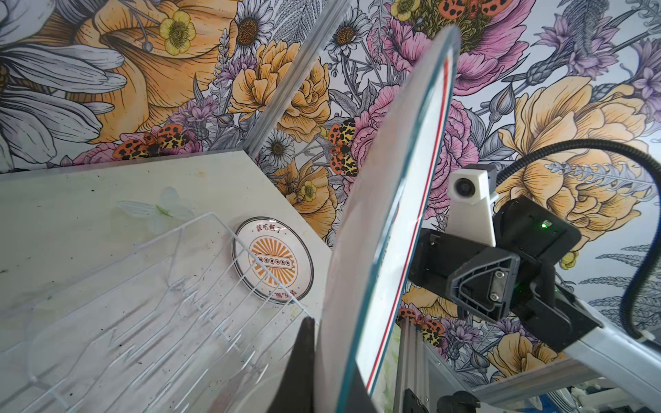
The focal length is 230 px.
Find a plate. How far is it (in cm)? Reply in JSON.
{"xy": [269, 238], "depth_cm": 54.4}
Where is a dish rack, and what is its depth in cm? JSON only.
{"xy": [157, 334], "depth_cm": 31.7}
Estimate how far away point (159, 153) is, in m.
0.54
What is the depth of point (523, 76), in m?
0.50
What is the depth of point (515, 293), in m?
0.29
